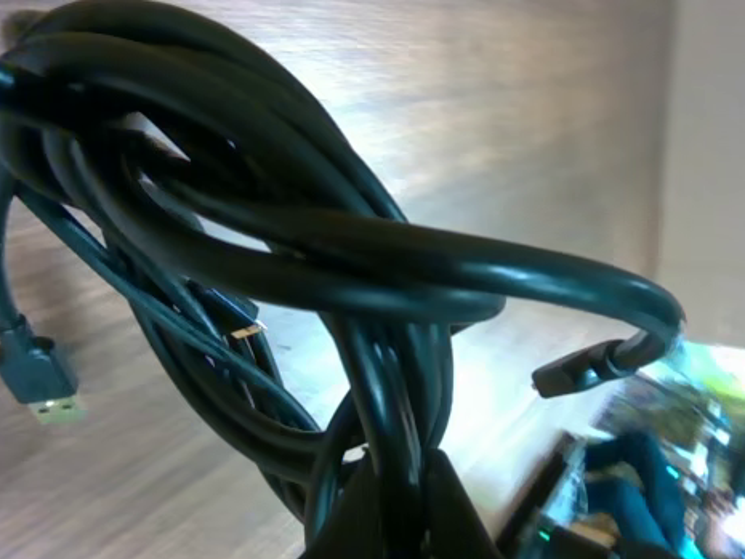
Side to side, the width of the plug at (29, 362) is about 17 mm.
